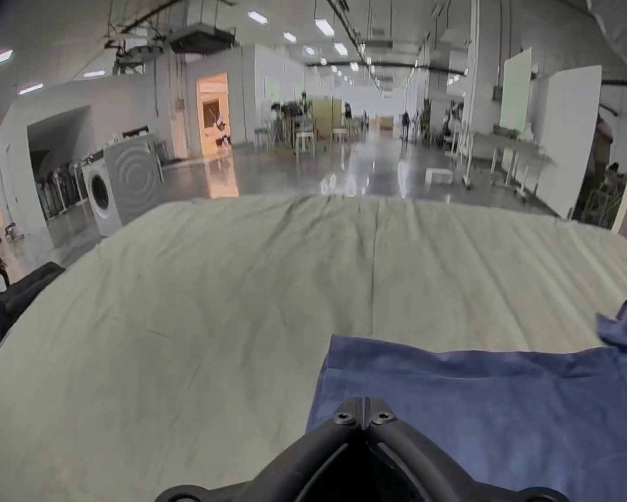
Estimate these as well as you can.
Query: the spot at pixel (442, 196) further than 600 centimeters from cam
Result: No.
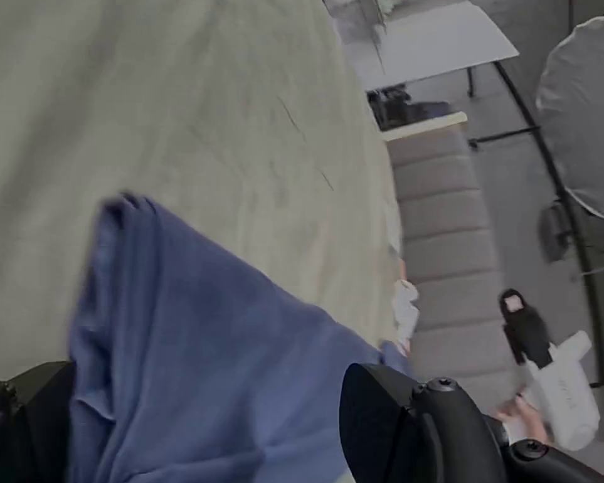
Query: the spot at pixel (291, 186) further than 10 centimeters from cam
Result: Yes.
